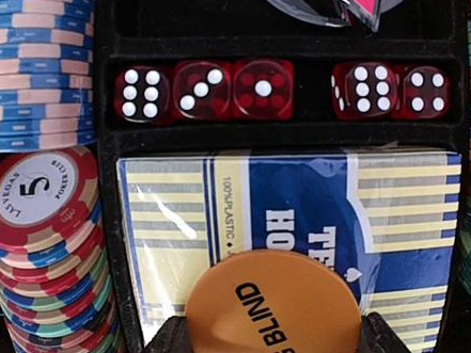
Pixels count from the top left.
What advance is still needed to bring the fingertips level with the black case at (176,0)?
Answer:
Estimated 0.050 meters.
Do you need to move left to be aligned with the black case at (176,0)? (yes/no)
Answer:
yes
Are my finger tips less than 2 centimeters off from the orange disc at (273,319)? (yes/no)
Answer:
yes
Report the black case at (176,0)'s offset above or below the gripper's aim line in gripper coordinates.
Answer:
The gripper should go 0.084 meters up.
